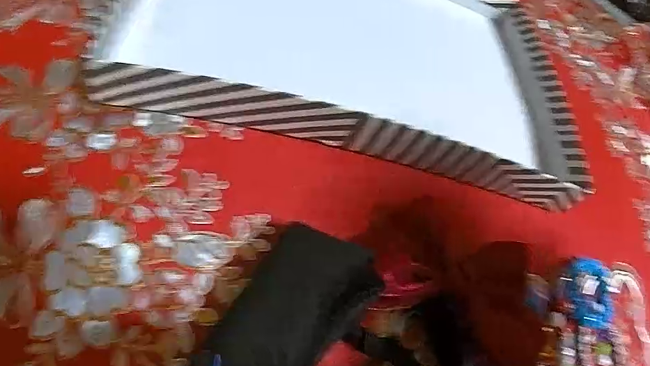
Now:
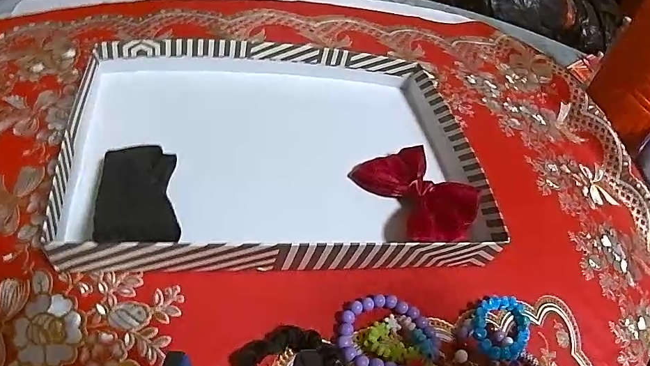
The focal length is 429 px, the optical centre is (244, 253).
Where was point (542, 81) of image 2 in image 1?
[607, 40]
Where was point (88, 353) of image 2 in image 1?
[149, 299]
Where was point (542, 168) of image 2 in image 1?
[609, 127]
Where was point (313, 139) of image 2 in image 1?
[404, 56]
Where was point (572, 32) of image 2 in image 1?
out of view
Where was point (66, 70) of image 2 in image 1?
out of view
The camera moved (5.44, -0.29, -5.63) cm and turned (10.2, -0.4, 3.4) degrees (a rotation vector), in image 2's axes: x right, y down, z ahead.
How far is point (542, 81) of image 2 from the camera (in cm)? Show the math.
In image 1: (607, 40)
Lens distortion: too large to triangulate
Estimated depth ≈ 47.6 cm
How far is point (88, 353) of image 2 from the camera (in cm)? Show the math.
In image 1: (149, 299)
Lens distortion: too large to triangulate
Estimated depth ≈ 24.5 cm
